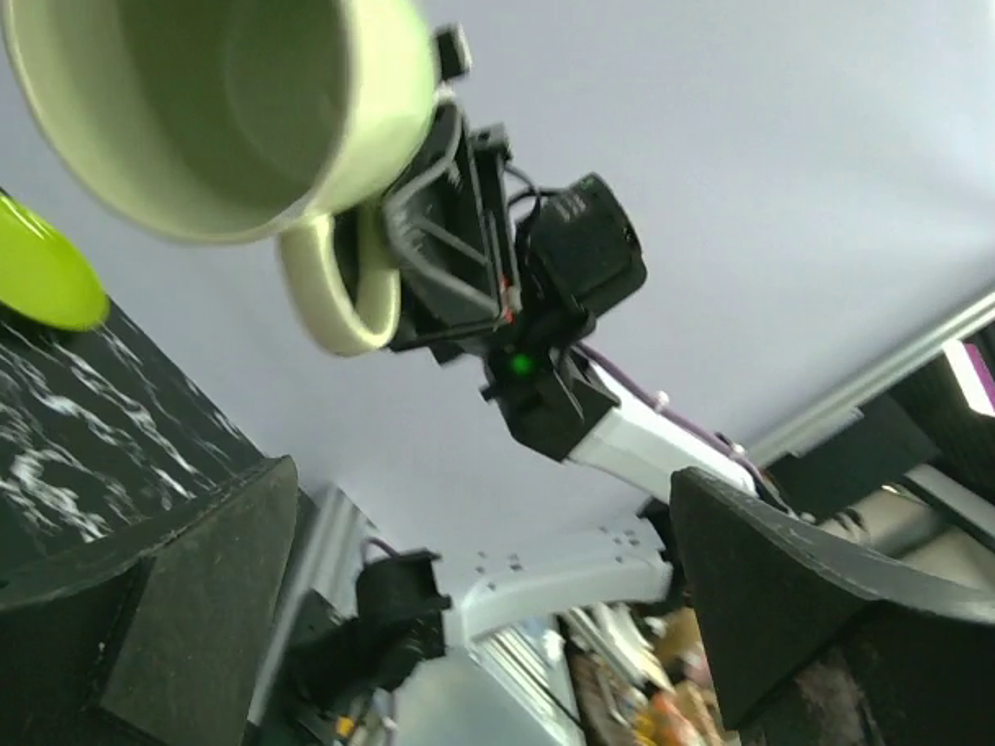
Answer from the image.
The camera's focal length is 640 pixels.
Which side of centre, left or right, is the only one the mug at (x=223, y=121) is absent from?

Right.

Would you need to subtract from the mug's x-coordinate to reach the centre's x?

No.

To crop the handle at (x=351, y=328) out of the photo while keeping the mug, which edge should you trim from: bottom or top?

Bottom.

